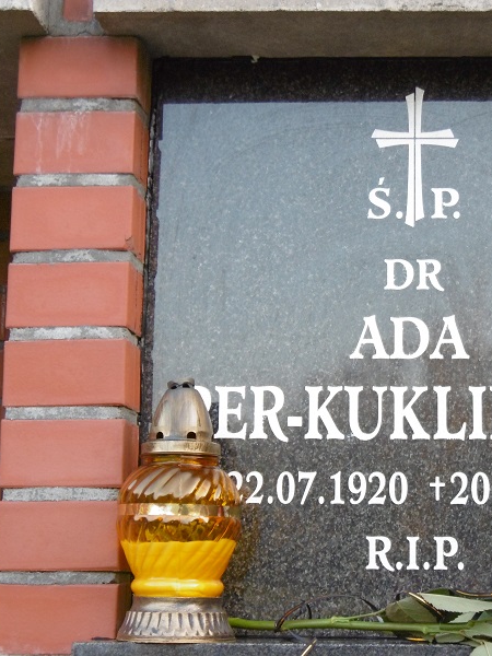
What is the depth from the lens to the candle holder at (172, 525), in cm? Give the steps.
Opposite edges: (178, 381), (178, 642)
Actual size across the view ≈ 24.7 cm
Apparent size = 642 − 381 = 261 px
Focal length ≈ 1490 px
Distance from the camera = focal length × actual size ÷ apparent size = 1490 × 24.7 ÷ 261 = 141.0 cm
